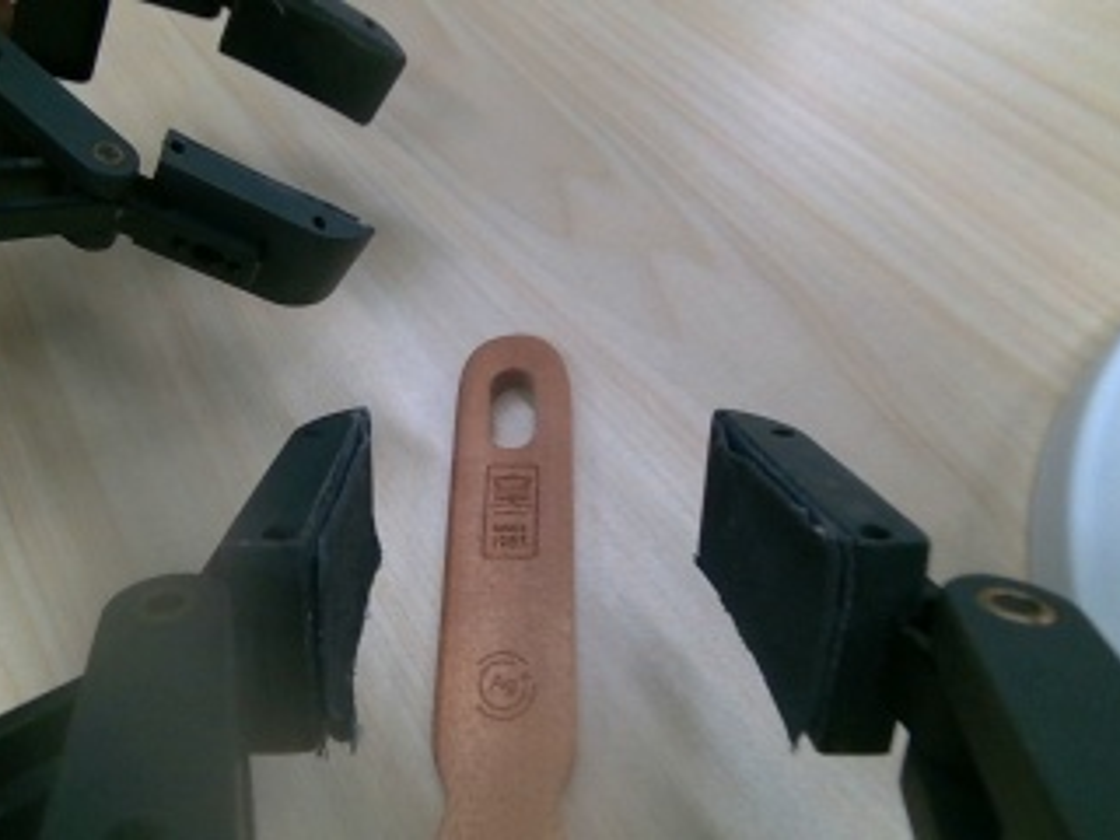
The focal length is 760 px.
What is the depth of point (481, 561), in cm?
14.5
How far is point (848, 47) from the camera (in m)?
0.217
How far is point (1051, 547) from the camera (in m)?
0.136
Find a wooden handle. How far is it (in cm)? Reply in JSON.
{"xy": [505, 673], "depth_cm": 13.4}
